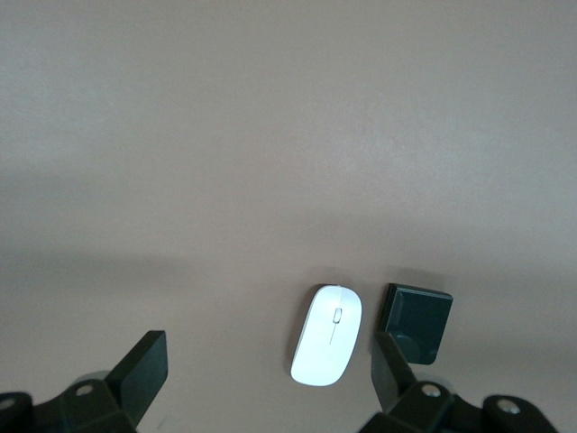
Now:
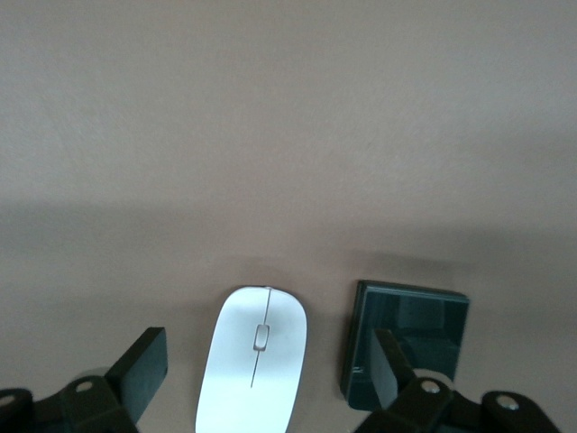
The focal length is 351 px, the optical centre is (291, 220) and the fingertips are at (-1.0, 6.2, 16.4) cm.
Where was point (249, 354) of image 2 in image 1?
[330, 325]
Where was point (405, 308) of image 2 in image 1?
[415, 301]
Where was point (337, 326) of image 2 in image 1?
[375, 309]
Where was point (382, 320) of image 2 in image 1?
[403, 308]
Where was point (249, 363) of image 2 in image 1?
[329, 331]
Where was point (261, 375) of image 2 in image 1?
[335, 337]
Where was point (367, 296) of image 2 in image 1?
[396, 293]
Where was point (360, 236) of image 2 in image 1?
[393, 257]
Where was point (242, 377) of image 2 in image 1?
[324, 338]
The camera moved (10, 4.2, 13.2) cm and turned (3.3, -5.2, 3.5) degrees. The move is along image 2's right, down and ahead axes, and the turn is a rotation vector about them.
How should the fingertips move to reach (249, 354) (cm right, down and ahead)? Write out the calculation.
In image 1: (330, 325)
Lens distortion: small
Corrected for the turn = (330, 325) rotated by (-3.3, 5.2, -3.5) degrees = (371, 346)
Disparity in x = 371 - 249 = 122 px
Pixels from centre = 371 - 291 = 80 px
Depth = (focal length * move right - pixels from centre * move ahead) / disparity = (351 * 10 - 80 * 13.2) / 122 = (3510 - 1056) / 122 = 2454 / 122 = 20.1 cm
Right of the camera = (x - centre x) * depth / focal length = (249 - 291) * 20.1 / 351 = -2.4 cm
Down from the camera = (y - centre y) * depth / focal length = (354 - 220) * 20.1 / 351 = 7.7 cm
Offset = (right, down, depth) - fingertips = (-2.4, 7.7, 20.1) - (-1.0, 6.2, 16.4) = (-1.4, 1.5, 3.7) cm
Between the fingers? no
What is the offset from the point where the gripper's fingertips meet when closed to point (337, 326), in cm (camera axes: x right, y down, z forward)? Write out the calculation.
In image 1: (375, 309)
Lens distortion: small
Corrected for the turn = (375, 309) rotated by (-3.3, 5.2, -3.5) degrees = (417, 327)
Disparity in x = 417 - 337 = 80 px
Pixels from centre = 417 - 291 = 126 px
Depth = (focal length * move right - pixels from centre * move ahead) / disparity = (351 * 10 - 126 * 13.2) / 80 = (3510 - 1663.2) / 80 = 1846.8 / 80 = 23.1 cm
Right of the camera = (x - centre x) * depth / focal length = (337 - 291) * 23.1 / 351 = 3.0 cm
Down from the camera = (y - centre y) * depth / focal length = (326 - 220) * 23.1 / 351 = 7.0 cm
Offset = (right, down, depth) - fingertips = (3.0, 7.0, 23.1) - (-1.0, 6.2, 16.4) = (4.0, 0.8, 6.7) cm
Between the fingers? no
